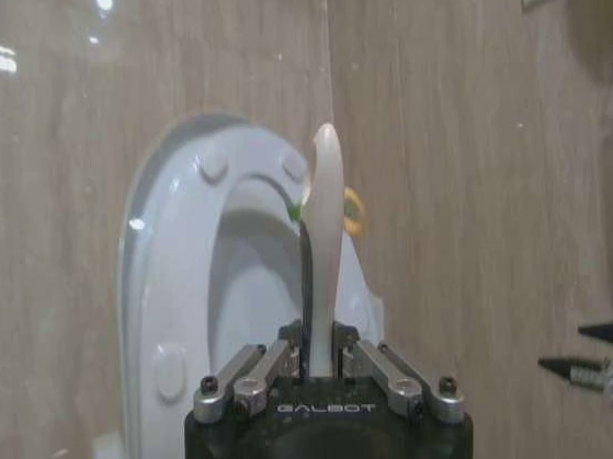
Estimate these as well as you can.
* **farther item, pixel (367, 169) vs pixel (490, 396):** pixel (367, 169)
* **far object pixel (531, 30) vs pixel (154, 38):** pixel (154, 38)
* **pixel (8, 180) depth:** 25.4 inches
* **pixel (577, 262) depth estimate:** 24.8 inches
